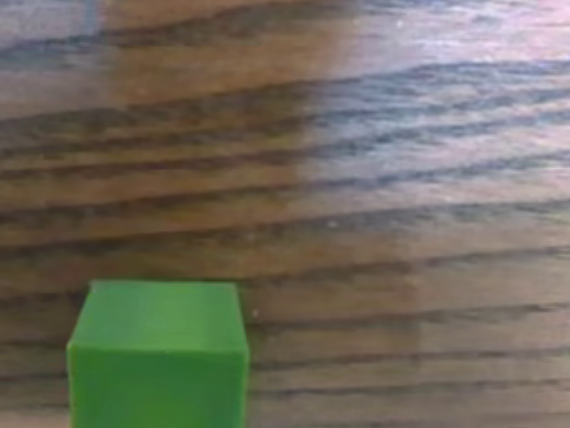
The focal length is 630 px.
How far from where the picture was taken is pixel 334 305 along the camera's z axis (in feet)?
0.383

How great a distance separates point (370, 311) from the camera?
118 mm

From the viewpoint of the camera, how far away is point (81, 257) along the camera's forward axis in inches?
4.19

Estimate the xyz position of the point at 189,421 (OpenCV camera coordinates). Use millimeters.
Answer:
(-14, 30, 89)

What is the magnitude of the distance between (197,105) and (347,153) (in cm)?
2.6

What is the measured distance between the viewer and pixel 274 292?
114 mm

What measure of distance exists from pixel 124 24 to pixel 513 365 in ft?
0.306

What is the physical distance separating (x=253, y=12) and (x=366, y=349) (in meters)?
0.063

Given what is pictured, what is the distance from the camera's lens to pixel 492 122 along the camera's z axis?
11.3 cm

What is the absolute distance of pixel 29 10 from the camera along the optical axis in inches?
3.77

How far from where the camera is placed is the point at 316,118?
0.108m

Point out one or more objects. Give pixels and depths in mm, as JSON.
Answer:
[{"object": "tabletop", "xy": [522, 145], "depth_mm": 115}, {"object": "green cube", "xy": [158, 388], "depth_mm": 87}]

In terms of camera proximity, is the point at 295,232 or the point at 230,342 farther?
the point at 295,232

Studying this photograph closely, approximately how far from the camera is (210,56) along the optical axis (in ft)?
0.336

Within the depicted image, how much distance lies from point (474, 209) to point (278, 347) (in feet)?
0.137

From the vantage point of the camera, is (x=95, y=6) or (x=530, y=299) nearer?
(x=95, y=6)

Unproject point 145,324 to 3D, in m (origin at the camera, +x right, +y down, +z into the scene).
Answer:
(-0.021, 0.017, 0.093)
